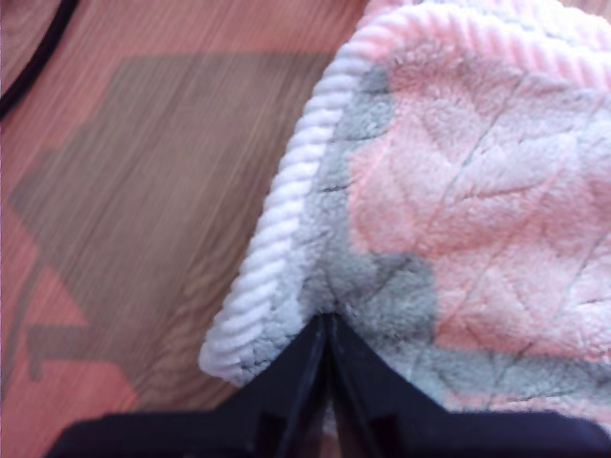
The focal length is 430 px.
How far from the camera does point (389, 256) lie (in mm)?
124

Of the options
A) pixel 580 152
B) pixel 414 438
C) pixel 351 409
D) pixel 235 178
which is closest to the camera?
pixel 414 438

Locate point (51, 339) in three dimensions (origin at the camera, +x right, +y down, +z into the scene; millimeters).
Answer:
(-89, 36, 149)

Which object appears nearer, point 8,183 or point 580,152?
point 580,152

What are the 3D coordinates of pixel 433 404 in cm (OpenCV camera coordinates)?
(2.3, 3.2, 8.3)

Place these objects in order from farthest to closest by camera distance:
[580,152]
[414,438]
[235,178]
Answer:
[235,178] → [580,152] → [414,438]

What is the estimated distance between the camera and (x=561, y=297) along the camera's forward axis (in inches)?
4.71

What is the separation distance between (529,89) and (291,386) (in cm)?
9.8

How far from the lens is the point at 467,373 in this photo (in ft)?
0.401

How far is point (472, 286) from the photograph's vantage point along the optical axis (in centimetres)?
12.3

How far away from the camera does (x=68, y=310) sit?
0.148 metres

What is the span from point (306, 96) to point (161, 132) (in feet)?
0.164

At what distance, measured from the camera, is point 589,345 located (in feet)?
0.386

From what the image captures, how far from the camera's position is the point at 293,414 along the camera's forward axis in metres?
0.079

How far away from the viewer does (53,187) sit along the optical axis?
15.0 centimetres

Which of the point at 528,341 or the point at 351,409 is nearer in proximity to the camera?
the point at 351,409

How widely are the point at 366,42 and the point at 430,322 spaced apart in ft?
0.263

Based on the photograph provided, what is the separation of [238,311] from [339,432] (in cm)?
4.1

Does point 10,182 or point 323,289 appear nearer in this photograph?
point 323,289

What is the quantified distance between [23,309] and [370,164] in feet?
0.422

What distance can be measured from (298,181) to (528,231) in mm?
65

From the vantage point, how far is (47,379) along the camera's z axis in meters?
0.149

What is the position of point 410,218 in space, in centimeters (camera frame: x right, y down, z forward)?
(2.8, -0.4, 12.4)
